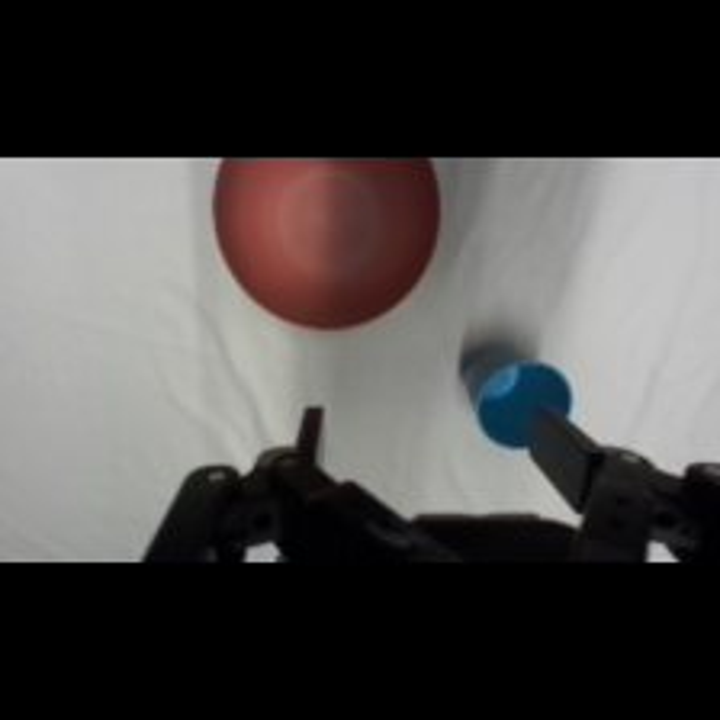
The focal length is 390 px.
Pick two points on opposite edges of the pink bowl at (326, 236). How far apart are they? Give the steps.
Actual size ≈ 17.3 cm
Opposite edges: (220, 244), (432, 244)
Size in the image = 432 - 220 = 212 px
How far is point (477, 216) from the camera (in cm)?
36.0
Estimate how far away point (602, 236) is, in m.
0.365
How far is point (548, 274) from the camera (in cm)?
37.5
